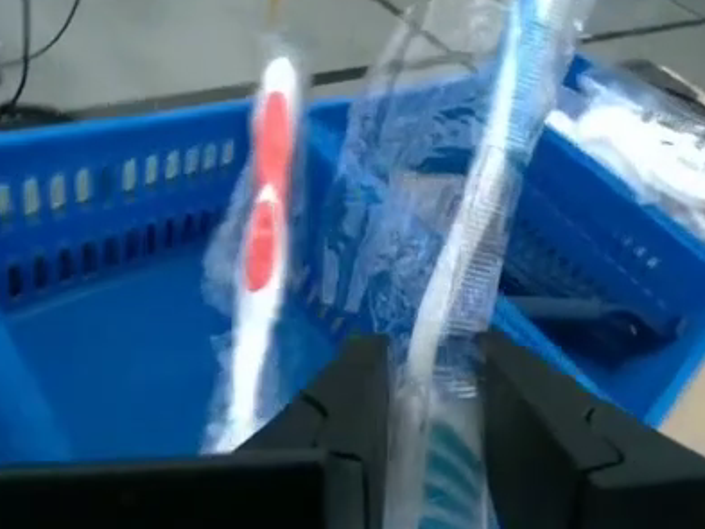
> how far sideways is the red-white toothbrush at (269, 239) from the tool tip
Around 1.7 in left.
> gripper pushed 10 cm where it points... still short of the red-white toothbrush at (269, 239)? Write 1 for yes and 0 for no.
0
